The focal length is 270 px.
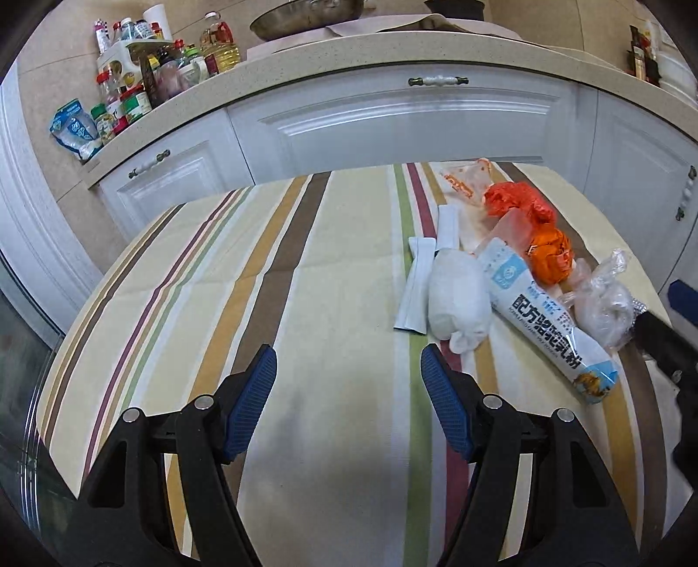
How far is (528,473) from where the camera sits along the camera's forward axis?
0.092 metres

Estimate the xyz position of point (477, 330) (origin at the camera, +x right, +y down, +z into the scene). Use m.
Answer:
(0.073, 0.028, 0.141)

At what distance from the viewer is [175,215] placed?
1.429 ft

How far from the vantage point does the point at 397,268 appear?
0.721ft

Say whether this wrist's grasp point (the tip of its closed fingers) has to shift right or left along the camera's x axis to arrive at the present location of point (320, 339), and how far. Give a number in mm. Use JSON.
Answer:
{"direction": "left", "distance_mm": 20}

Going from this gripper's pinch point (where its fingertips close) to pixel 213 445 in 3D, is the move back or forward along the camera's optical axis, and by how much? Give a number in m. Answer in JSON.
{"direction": "back", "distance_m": 0.072}

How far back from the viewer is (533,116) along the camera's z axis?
1.378 feet

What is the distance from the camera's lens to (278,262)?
0.843ft

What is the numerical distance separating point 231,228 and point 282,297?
6.88 inches

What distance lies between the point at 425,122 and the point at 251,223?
14.90 inches

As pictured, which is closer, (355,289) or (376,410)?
(376,410)

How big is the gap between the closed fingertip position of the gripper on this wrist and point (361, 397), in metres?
0.040

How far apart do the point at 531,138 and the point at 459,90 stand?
0.735 ft

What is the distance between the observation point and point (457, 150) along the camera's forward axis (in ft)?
1.606

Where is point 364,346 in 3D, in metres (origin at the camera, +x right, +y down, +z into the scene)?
(0.009, 0.043, 0.174)

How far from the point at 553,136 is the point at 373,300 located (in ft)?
2.173

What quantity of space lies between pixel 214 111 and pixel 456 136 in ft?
1.560

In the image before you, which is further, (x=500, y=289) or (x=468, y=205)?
(x=468, y=205)

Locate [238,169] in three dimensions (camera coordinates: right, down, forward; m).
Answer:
(-0.224, -0.226, 0.473)

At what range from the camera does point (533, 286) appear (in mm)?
145

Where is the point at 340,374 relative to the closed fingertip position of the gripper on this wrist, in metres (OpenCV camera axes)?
(-0.006, 0.024, 0.033)

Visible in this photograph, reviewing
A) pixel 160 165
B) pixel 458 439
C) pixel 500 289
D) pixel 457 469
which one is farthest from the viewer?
pixel 160 165

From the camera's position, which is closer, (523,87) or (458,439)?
(458,439)

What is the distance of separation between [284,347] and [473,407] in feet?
0.467

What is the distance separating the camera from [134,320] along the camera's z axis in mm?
240

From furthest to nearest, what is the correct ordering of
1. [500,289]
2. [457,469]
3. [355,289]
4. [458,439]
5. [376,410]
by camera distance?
[355,289] > [500,289] > [376,410] > [457,469] > [458,439]

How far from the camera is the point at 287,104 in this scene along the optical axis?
39.9 centimetres
